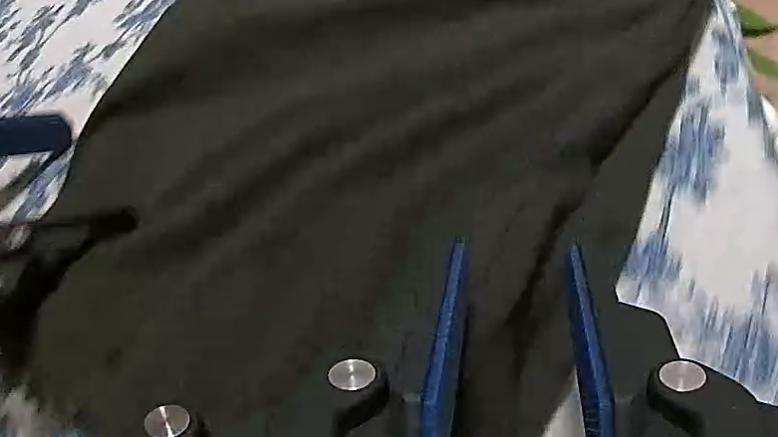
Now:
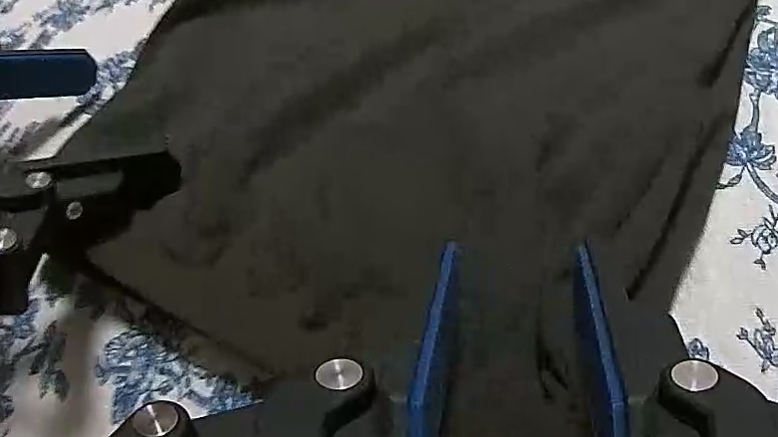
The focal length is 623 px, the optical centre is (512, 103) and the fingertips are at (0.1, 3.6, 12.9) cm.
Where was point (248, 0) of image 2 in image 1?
[185, 79]
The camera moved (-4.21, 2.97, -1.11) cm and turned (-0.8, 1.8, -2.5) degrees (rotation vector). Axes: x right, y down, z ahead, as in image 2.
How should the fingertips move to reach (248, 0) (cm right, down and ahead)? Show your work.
In image 1: (185, 79)
Lens distortion: too large to triangulate
Depth by eye ~ 23.6 cm
Right of the camera ~ -10.8 cm
Down from the camera ~ -4.2 cm
Offset = (right, down, depth) - fingertips = (-10.8, -4.2, 23.6) - (0.1, 3.6, 12.9) = (-10.9, -7.8, 10.7) cm
If I closed now, would that point be between the fingertips? no
